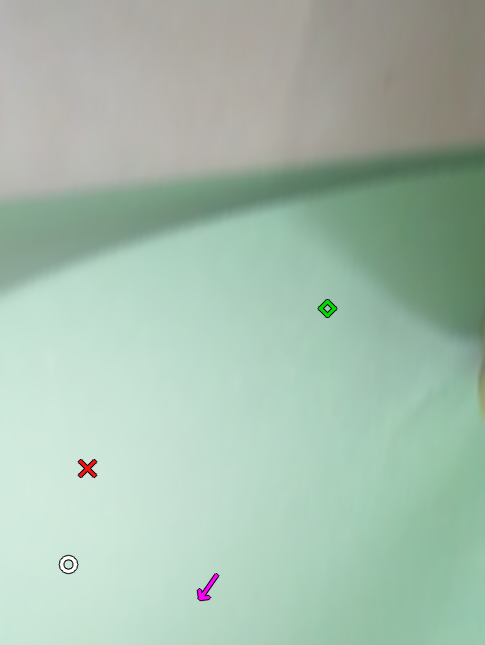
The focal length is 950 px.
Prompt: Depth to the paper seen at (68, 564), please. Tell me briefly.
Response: 0.08 metres from the camera.

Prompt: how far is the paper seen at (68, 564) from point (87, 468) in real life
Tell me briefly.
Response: 0.01 metres

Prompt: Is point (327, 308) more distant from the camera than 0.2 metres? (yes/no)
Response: No

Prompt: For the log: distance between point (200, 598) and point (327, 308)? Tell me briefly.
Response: About 0.03 metres.

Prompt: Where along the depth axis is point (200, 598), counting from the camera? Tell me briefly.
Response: Depth: 0.09 metres.

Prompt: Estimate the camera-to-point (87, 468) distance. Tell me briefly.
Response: The depth is 0.08 metres.

